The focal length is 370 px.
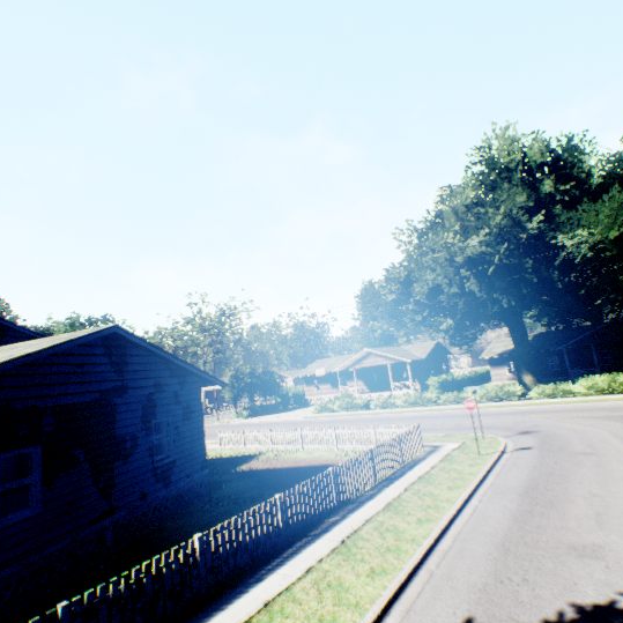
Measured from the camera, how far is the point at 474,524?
937 centimetres

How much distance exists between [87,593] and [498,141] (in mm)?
40281

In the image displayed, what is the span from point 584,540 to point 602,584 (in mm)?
1668

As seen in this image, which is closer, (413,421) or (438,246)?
(413,421)

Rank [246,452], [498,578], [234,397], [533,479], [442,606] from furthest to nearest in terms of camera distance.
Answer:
[234,397] > [246,452] > [533,479] > [498,578] > [442,606]

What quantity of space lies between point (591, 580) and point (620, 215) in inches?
991

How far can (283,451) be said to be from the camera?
22.5 m

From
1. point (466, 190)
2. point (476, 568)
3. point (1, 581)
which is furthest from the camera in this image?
point (466, 190)

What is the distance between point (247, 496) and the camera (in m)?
14.5

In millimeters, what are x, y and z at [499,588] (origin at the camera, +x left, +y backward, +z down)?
(-3473, -6662, 5107)

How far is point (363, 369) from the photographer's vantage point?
2075 inches

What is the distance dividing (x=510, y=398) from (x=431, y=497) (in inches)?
853

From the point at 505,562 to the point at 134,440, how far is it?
11057 millimetres

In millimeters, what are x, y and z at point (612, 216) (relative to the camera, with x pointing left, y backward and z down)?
(-19819, -23647, -6219)

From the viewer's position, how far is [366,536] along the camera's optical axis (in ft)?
30.6

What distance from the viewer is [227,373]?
4993 cm

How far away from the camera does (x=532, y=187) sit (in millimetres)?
33655

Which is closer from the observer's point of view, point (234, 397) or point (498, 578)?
point (498, 578)

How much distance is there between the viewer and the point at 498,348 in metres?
48.7

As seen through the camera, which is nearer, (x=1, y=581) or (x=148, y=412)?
(x=1, y=581)

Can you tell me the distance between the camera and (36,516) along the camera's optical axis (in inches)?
363

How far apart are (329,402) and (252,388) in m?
14.7

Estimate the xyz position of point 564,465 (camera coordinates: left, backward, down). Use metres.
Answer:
(-8.95, -12.71, 5.44)
